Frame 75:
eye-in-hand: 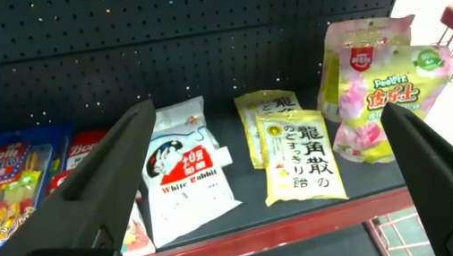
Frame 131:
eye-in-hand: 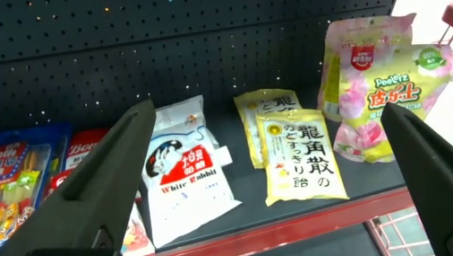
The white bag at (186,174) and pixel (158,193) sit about 51 millimeters from each other.
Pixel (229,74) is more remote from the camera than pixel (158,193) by 134 millimeters.
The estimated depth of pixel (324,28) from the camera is 569 millimeters.
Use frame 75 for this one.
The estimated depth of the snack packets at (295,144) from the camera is 519 millimeters.
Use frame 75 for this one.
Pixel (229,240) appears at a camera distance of 450 millimeters.
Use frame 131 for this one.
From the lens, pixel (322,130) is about 542 millimeters away.
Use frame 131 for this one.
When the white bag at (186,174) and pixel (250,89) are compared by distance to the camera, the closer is the white bag at (186,174).
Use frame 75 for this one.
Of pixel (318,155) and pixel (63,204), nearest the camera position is pixel (63,204).
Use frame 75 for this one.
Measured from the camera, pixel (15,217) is 453 millimeters away.
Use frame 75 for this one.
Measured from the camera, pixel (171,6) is 486 millimeters away.
